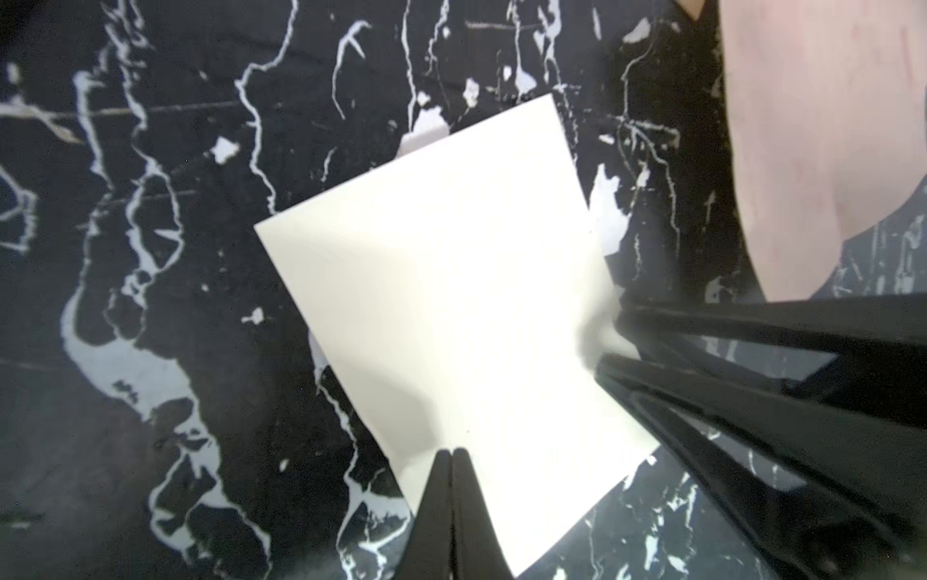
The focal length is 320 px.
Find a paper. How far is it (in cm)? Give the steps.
Pixel: (442, 270)
Edge pixels: (401, 158), (571, 525)
Size in the image = √((571 - 401)² + (525 - 158)²) = 404 px
Real size ≈ 14.4 cm
Distance from the camera = focal length · real size / size in the image = 320 · 14.4 / 404 = 11.4 cm
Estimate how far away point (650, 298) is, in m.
0.14
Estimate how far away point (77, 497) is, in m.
0.08
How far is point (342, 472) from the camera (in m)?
0.10
